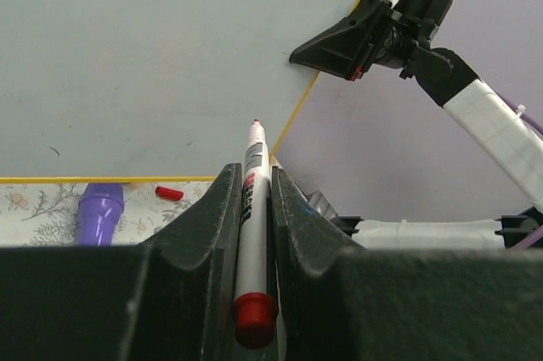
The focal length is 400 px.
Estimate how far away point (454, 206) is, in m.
0.812
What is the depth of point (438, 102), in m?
0.501
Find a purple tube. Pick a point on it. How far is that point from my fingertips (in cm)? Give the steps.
Where the fingertips would meet: pixel (257, 174), depth ≈ 14.9 cm
Purple tube: pixel (101, 204), depth ≈ 43.3 cm
Ahead = object depth - fingertip depth = 43.3 - 14.9 = 28.4 cm
Right of the fingertips ≈ -17.1 cm
Down from the fingertips ≈ 6.7 cm
Straight-line distance = √(ahead² + right² + down²) = √(28.4² + (-17.1)² + 6.7²) = 33.8 cm
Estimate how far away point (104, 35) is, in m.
0.303
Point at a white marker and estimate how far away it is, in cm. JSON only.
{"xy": [254, 307], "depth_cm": 8.6}
